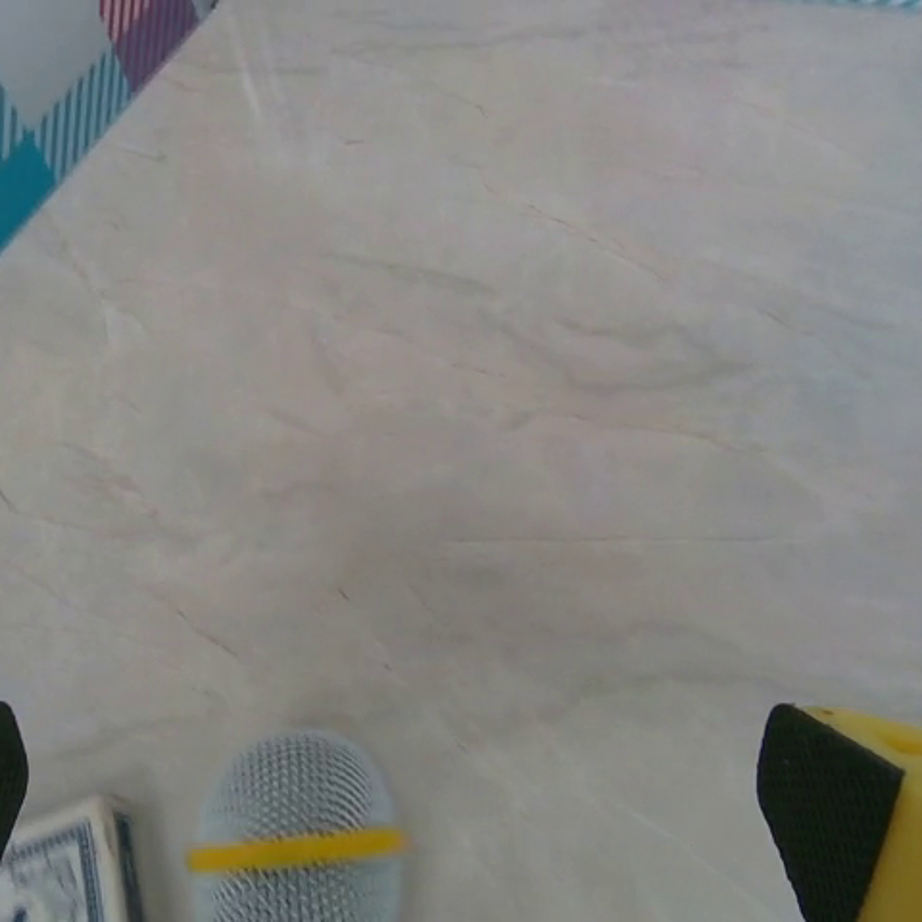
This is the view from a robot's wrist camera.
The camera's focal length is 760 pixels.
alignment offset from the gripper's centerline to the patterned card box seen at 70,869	8.2 centimetres left, then 10.6 centimetres down
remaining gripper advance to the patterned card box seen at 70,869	6.0 centimetres
